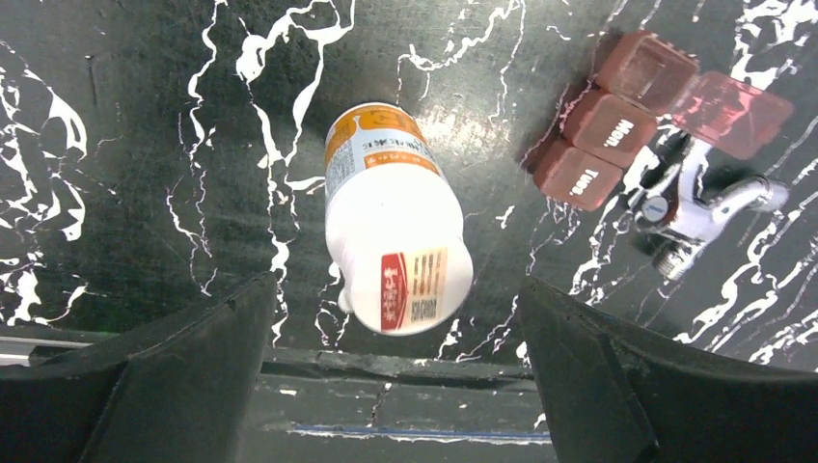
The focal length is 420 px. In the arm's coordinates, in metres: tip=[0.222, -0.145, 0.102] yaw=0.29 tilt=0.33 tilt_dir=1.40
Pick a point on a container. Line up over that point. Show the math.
Container: pixel (609, 129)
Where the gripper would land: (394, 285)
Gap right in the image ≈ 0.115 m
Gap up in the image ≈ 0.029 m
Image right, in the arm's axes = (cos(yaw), sin(yaw)) = (cos(0.29), sin(0.29)) = (0.958, 0.286)
Image up, in the arm's axes = (-sin(yaw), cos(yaw)) = (-0.286, 0.958)
Move = gap right · image right + gap up · image up = 0.115 · (0.958, 0.286) + 0.029 · (-0.286, 0.958) = (0.102, 0.061) m
Goal = tip + move = (0.222, -0.145) + (0.102, 0.061) = (0.324, -0.084) m
Length of the move = √(0.102² + 0.061²) = 0.119 m
Already lined up (within 0.02 m)? 0.119 ≥ 0.02, so no
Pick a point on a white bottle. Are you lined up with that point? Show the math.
White bottle: pixel (398, 253)
Where the gripper would land: (394, 285)
Gap right in the image ≈ -0.001 m
Gap up in the image ≈ 0.027 m
Image right, in the arm's axes = (cos(yaw), sin(yaw)) = (cos(0.29), sin(0.29)) = (0.958, 0.286)
Image up, in the arm's axes = (-sin(yaw), cos(yaw)) = (-0.286, 0.958)
Move = gap right · image right + gap up · image up = -0.001 · (0.958, 0.286) + 0.027 · (-0.286, 0.958) = (-0.009, 0.026) m
Goal = tip + move = (0.222, -0.145) + (-0.009, 0.026) = (0.213, -0.119) m
Length of the move = √((-0.009)² + 0.026²) = 0.028 m
Lined up (within 0.02 m)? 0.028 ≥ 0.02, so no
